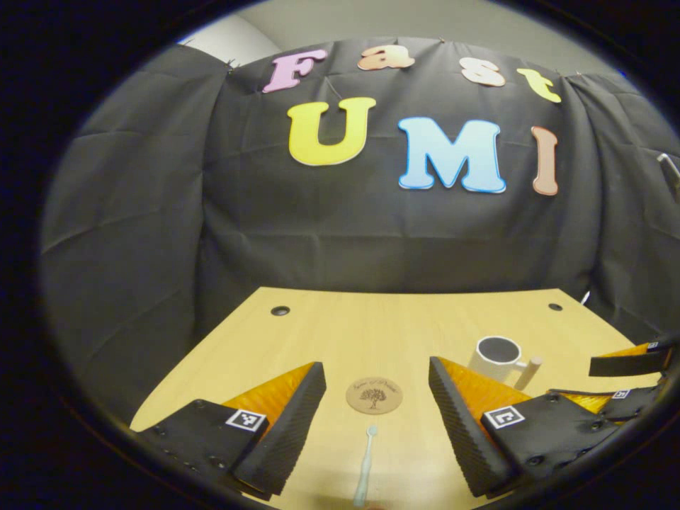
**is the round brown cork coaster near (374,394) closer than 10 centimetres to the camera
(Y/N)**
N

**is the pale wooden desktop near (390,326) closer than 23 centimetres to the camera
(Y/N)**
N

**is pixel (267,181) closer than 40 centimetres to the camera
(Y/N)**
N

**is pixel (481,137) closer than 40 centimetres to the camera
(Y/N)**
N

**is pixel (486,229) closer than 100 centimetres to the camera
(Y/N)**
Y

**is pixel (365,110) closer than 100 centimetres to the camera
(Y/N)**
Y

**Pixel (315,151) is how far from the camera? A rough figure will do.**
~71 centimetres

**Can you tell if pixel (417,139) is more than 40 centimetres away from the camera? (Y/N)**
Y

